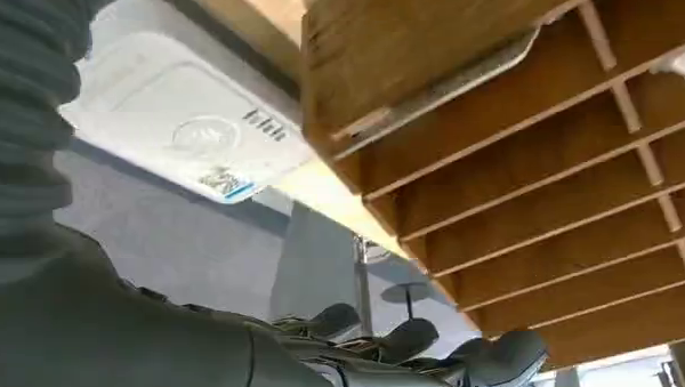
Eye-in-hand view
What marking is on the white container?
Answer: It has a faint circular mark and a label with a dark code-like pattern and a blue strip.
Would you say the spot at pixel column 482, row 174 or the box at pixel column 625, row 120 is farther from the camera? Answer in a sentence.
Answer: As for the spot at pixel column 482, row 174 and the box at pixel column 625, row 120, the farther away is the spot at pixel column 482, row 174.
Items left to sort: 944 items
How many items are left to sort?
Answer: 944 items
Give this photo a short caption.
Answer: Robot hand near a brown slotted rack
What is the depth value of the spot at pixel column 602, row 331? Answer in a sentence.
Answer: From where the picture was taken, the spot at pixel column 602, row 331 is about 224 millimetres away.
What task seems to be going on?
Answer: A robot hand seems to be reaching near a slotted rack, perhaps to sort or handle items.
